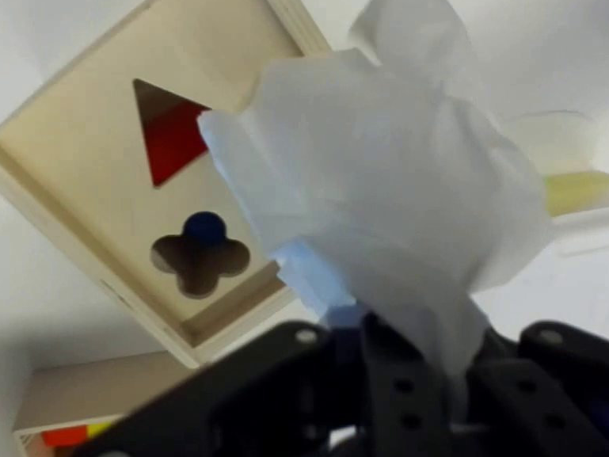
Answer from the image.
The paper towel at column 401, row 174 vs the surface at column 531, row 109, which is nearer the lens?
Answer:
paper towel at column 401, row 174
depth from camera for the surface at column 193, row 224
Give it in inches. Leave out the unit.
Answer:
10.7
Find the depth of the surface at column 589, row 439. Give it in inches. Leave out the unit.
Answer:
3.3
